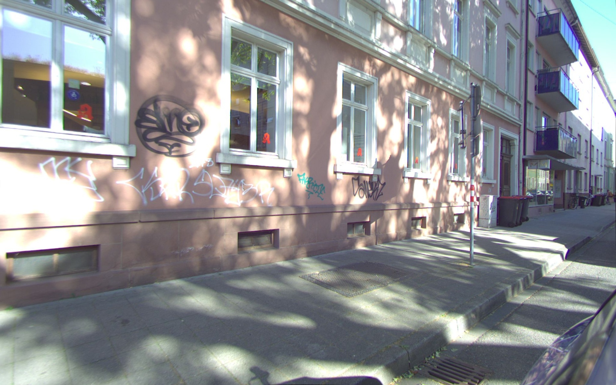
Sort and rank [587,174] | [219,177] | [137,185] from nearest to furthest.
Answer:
[137,185], [219,177], [587,174]

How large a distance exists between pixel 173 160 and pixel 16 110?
11.0 meters

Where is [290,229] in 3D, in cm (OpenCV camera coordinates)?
(-22, 67, 544)

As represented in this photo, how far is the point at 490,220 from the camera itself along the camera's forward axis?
425 inches

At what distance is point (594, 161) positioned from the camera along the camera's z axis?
2870 centimetres

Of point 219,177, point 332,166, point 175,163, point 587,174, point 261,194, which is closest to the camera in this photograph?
point 175,163

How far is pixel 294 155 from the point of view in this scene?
5.58m

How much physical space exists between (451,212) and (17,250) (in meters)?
9.70

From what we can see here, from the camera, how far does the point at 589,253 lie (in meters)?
7.66

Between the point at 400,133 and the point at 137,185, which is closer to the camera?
the point at 137,185

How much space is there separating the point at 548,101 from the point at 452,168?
485 inches

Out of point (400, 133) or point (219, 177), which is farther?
point (400, 133)

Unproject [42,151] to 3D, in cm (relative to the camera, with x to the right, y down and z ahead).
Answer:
(-272, -38, 331)

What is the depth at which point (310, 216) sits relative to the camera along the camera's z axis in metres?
5.76

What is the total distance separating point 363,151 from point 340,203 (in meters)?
1.56

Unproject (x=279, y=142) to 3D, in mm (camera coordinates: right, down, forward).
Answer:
(-427, -778, 5571)

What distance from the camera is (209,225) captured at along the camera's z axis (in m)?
4.46

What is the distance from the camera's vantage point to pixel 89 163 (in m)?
3.59

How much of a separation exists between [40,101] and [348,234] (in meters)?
7.36

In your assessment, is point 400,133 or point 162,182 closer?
point 162,182

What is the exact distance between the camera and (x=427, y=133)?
8801 millimetres

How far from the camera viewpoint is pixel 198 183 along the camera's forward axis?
175 inches

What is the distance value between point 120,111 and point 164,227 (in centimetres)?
144
